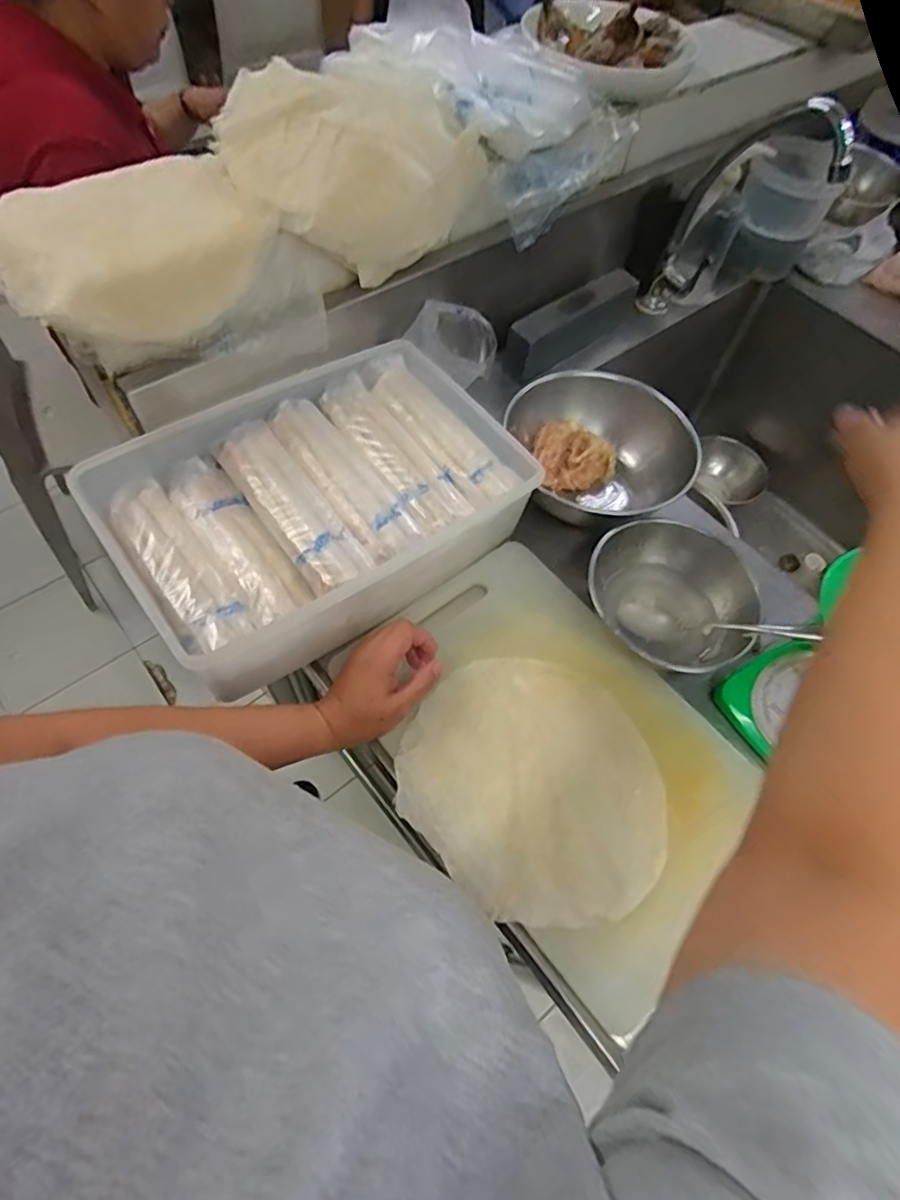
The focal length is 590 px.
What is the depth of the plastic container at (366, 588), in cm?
59.8
